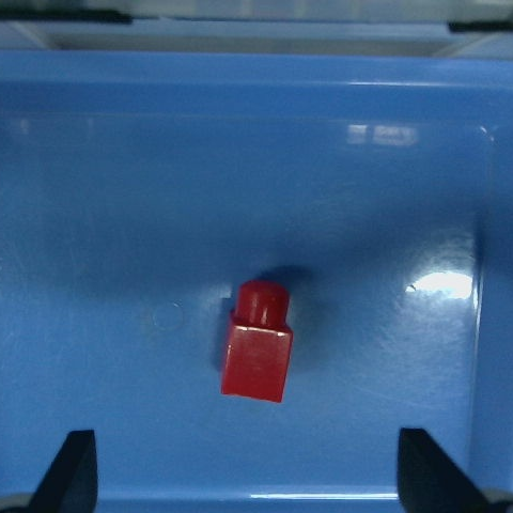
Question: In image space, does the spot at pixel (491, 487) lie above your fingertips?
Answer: No.

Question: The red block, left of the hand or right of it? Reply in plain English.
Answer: To center on the red block, the arm must translate right.

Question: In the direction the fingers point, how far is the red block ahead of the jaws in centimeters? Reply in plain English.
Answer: Moving straight along its axis, the tool tip reaches the level of the red block after 8.6 cm.

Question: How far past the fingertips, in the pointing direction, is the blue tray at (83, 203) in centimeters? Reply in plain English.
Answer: The fingertips would draw level with the blue tray after a forward move of 11.3 cm.

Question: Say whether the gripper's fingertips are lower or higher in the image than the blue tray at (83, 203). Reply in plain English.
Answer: In the image, the gripper's fingertips appear lower than the blue tray at (83, 203).

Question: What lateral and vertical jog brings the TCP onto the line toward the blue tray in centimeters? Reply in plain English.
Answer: Lining the jaws up with the blue tray requires a translation of 8.1 cm to the left and 7.6 cm up.

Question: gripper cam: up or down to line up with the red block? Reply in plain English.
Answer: Aiming the end effector at the red block requires, in the camera image, a move up.

